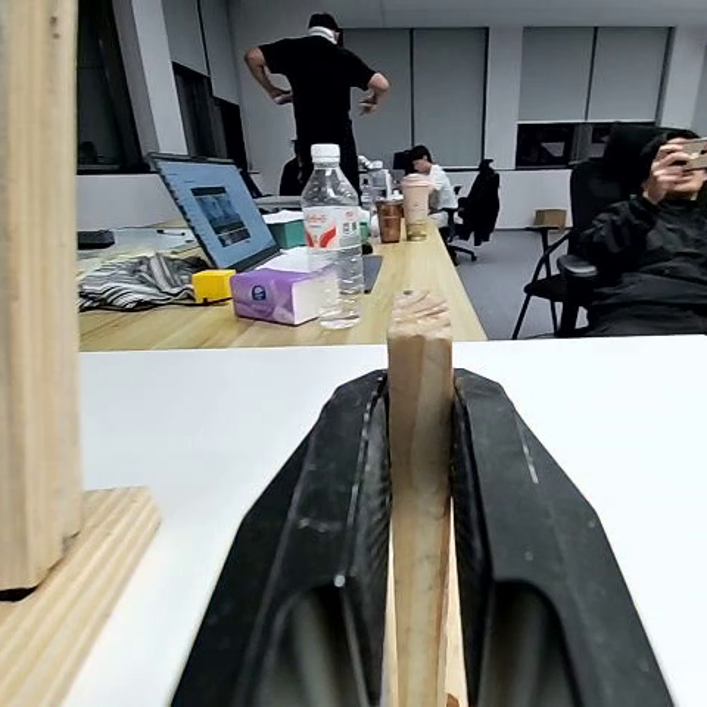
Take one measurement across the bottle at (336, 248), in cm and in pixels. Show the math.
True size ~ 22.5 cm
Edge pixels: (322, 145), (347, 327)
Size in pixels = sqrt((347 - 322)**2 + (327 - 145)**2) = 184 px
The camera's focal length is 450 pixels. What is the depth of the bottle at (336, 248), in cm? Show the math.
Depth = focal length * true size / size in pixels = 450 * 22.5 / 184 = 55.0 cm
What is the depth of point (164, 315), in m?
0.64
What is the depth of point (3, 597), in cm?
17.6
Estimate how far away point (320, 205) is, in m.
0.55
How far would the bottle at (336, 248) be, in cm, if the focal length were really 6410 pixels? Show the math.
Depth = focal length * true size / size in pixels = 6410 * 22.5 / 184 = 783.8 cm
